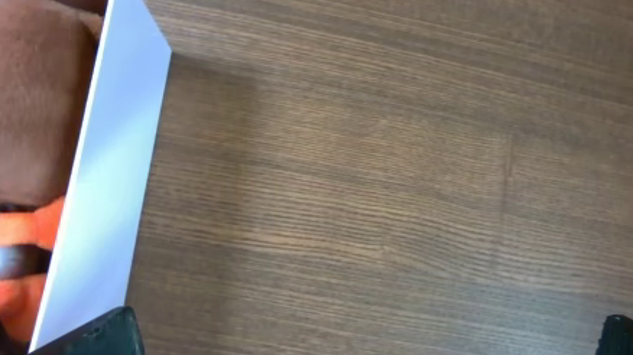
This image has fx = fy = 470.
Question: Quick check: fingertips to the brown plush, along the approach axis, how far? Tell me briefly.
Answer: 4.5 inches from the fingertips.

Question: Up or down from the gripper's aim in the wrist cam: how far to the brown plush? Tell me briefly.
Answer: Target offset 0.2 inches up.

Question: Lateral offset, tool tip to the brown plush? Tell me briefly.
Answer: From here, 6.4 inches left.

